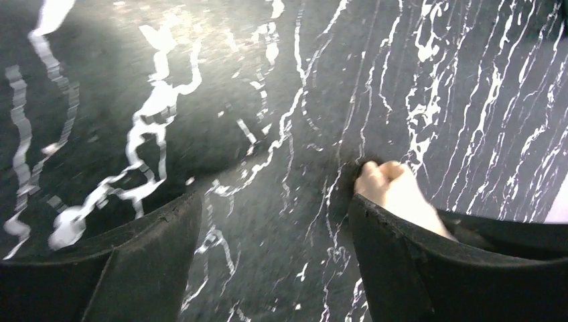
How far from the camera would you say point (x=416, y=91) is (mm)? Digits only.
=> 230
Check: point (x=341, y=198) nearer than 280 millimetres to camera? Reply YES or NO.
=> YES
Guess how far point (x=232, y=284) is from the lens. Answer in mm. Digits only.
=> 194
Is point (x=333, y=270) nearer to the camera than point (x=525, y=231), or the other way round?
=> point (x=525, y=231)
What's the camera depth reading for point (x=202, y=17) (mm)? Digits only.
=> 133
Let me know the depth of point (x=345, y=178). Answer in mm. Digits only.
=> 219
